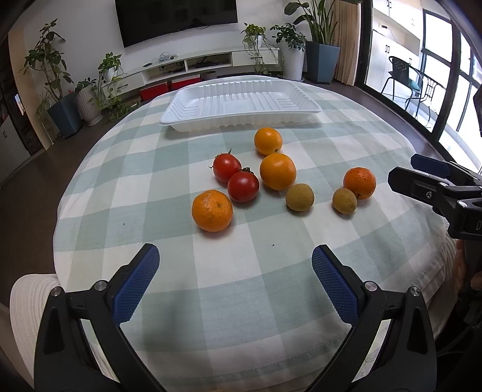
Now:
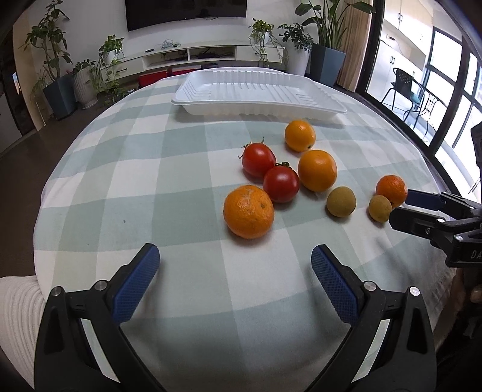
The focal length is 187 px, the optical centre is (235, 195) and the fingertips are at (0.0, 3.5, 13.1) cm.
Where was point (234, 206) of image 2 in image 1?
[196, 207]
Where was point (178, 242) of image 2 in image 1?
[162, 238]
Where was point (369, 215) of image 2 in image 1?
[333, 208]
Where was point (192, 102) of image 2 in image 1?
[176, 122]
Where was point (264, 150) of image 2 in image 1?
[230, 159]
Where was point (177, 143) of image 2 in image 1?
[165, 159]
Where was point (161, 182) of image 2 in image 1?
[151, 192]
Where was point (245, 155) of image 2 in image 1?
[215, 164]
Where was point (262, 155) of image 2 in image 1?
[228, 163]
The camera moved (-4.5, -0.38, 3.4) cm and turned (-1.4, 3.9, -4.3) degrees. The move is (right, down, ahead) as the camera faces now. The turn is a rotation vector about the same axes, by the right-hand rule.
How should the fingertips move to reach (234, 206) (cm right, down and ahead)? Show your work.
Match in image 1: (196, 207)
Lens distortion: small
With the camera's turn undone = (196, 207) rotated by (1.4, -3.9, 4.3) degrees = (182, 199)
Shift in x = 182 - 234 = -52 px
Pixels from centre = 182 - 235 = -53 px
Depth = (focal length · move right - pixels from centre · move ahead) / shift = (187 · (-4.5) - (-53) · 3.4) / (-52) = (-841.5 - (-180.2)) / (-52) = -661.3 / (-52) = 12.7 cm
Right of the camera = (x - centre x) · depth / focal length = (234 - 235) · 12.7 / 187 = -0.1 cm
Down from the camera = (y - centre y) · depth / focal length = (206 - 195) · 12.7 / 187 = 0.7 cm
From the fingertips = (right, down, depth) - fingertips = (-0.1, 0.7, 12.7) - (0.0, 3.5, 13.1) = (-0.1, -2.8, -0.4) cm
Would the fingertips close on that exact spot? no
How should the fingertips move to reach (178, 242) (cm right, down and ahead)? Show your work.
Match in image 1: (162, 238)
Lens distortion: too large to triangulate
Estimated depth ≈ 13.7 cm
Right of the camera ≈ -4.4 cm
Down from the camera ≈ 3.6 cm
From the fingertips = (right, down, depth) - fingertips = (-4.4, 3.6, 13.7) - (0.0, 3.5, 13.1) = (-4.4, 0.1, 0.6) cm
Would the fingertips close on that exact spot? maybe
